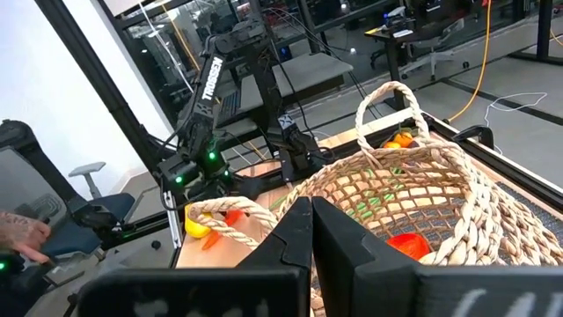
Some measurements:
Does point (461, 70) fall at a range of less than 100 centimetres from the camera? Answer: No.
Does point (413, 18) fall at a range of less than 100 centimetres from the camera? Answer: No.
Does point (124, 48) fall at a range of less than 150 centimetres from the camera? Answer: No.
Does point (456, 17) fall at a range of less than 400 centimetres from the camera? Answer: Yes.
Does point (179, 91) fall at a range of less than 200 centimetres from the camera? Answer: No.
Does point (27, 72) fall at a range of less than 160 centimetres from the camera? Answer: No.
